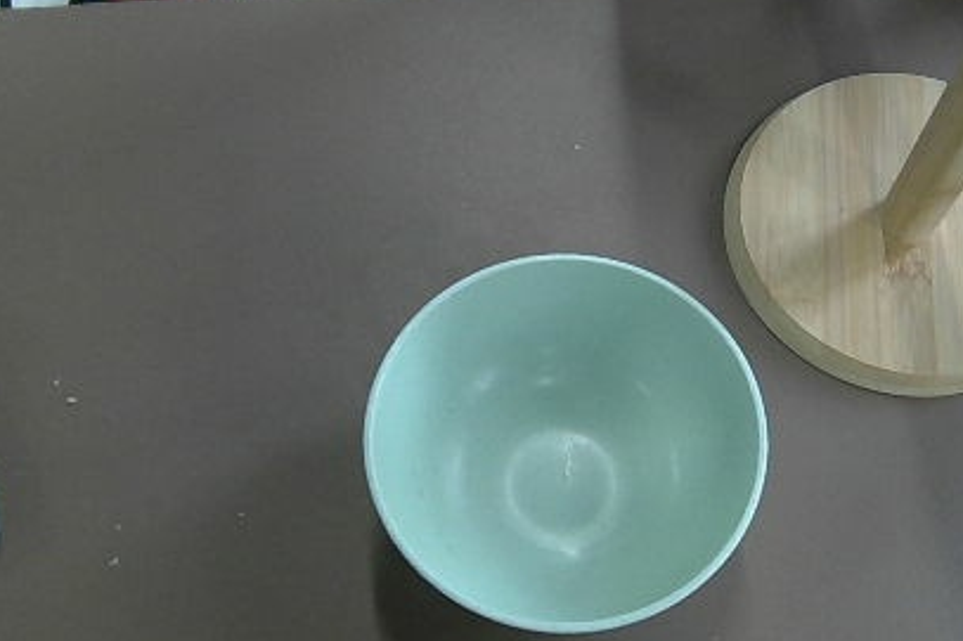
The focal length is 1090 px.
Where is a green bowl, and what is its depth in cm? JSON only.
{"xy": [564, 429], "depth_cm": 40.9}
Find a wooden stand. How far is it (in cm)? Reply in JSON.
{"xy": [902, 223], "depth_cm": 43.4}
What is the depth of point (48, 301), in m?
0.432
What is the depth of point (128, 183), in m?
0.453
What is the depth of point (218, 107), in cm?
46.9
